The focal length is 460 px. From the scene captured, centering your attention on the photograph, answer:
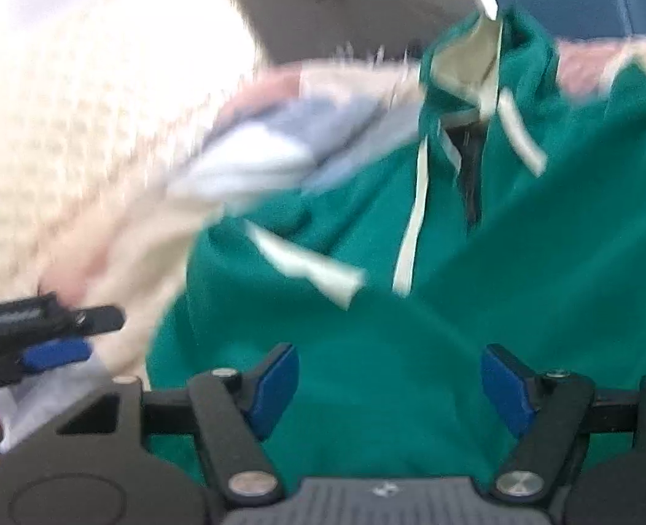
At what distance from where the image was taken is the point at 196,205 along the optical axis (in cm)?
55.5

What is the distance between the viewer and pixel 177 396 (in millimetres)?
89

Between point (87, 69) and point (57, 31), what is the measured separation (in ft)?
0.39

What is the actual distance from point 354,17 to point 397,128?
1.11m

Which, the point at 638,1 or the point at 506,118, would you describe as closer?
the point at 506,118

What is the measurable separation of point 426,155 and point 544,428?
372 millimetres

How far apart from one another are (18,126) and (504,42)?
2.795 feet

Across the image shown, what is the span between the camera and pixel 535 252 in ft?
0.73

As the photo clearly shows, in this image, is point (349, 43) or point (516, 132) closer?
point (516, 132)

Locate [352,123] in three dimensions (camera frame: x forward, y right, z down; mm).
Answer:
(624, 39, -197)

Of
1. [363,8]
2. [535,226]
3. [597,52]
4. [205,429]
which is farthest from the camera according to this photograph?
[363,8]

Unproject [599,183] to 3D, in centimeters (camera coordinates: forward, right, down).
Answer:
(21.4, 15.1, -4.4)

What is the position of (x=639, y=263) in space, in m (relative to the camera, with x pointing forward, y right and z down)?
(0.170, 0.143, 0.001)

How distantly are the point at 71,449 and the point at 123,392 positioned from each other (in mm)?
20

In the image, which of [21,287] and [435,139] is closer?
[435,139]

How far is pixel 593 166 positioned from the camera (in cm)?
21.7

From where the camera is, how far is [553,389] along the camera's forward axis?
84 millimetres

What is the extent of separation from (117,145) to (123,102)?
100mm

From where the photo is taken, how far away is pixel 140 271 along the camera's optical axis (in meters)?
0.53

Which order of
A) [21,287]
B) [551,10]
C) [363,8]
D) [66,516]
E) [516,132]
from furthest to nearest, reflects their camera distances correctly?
[363,8]
[551,10]
[21,287]
[516,132]
[66,516]

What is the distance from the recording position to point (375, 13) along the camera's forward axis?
140.0 centimetres

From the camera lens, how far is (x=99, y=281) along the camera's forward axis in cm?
56.1

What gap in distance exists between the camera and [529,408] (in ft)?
0.28
